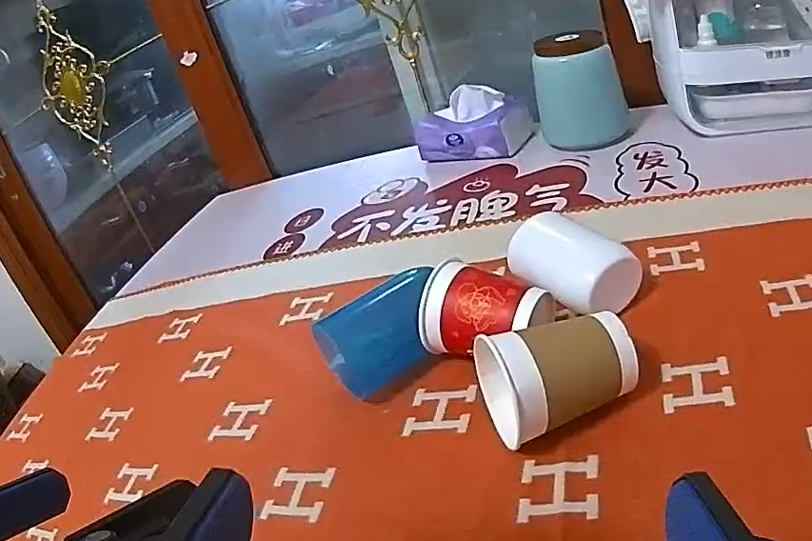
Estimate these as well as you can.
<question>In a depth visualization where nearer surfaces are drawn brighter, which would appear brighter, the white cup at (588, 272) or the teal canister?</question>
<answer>the white cup</answer>
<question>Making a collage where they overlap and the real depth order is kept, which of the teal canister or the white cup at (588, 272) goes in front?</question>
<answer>the white cup</answer>
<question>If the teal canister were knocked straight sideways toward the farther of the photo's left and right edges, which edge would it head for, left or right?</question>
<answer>left</answer>
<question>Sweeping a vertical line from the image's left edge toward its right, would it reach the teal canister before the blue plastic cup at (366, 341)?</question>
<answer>no</answer>
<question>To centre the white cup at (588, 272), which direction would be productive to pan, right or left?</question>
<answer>right</answer>
